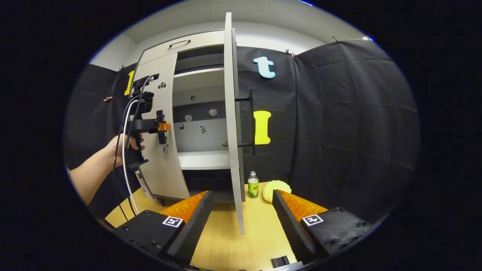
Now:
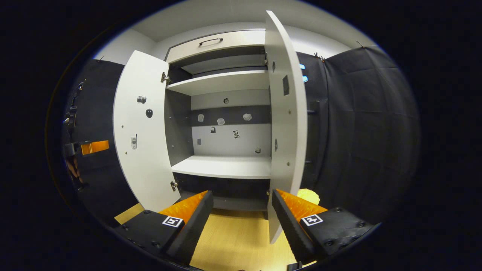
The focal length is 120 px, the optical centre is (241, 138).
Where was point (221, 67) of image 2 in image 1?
[190, 66]
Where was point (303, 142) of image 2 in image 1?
[231, 123]
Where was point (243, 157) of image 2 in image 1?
[211, 151]
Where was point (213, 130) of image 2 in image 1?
[181, 126]
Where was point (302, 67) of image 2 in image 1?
[271, 63]
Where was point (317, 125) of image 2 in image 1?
[284, 118]
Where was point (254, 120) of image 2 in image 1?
[219, 115]
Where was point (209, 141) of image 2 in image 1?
[179, 137]
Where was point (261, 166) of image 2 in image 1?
[225, 158]
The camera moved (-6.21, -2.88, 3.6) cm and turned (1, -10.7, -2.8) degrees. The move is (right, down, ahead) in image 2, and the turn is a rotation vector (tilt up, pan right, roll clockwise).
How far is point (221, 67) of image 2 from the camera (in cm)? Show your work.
In image 1: (190, 66)
Lens distortion: too large to triangulate
Depth by eye ≈ 61.1 cm
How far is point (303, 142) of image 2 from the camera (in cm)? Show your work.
In image 1: (231, 123)
Lens distortion: too large to triangulate
Depth by eye ≈ 14.6 cm
